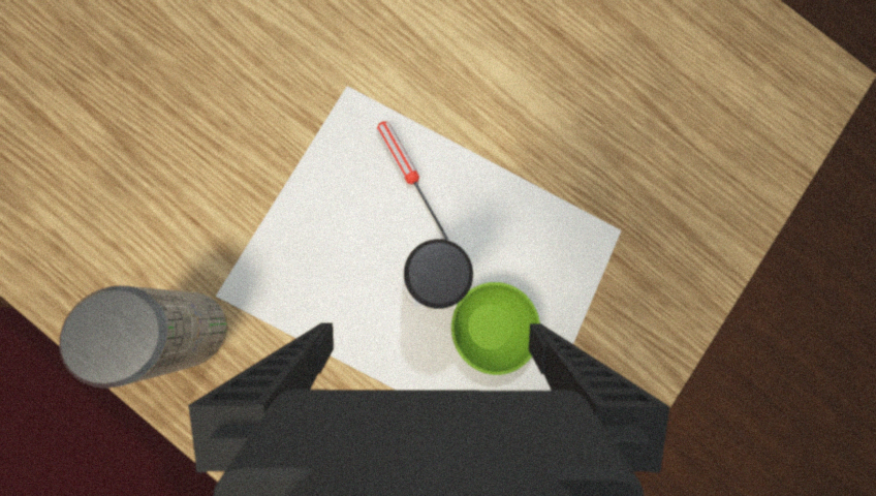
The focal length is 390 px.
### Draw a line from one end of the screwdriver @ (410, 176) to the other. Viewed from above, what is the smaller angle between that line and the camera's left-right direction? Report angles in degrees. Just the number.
61

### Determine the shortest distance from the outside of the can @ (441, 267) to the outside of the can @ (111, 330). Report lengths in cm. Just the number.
18

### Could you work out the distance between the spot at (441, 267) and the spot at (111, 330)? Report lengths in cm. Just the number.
25

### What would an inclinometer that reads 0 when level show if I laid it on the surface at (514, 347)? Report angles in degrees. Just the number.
49

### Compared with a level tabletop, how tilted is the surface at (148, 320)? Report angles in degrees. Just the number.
0

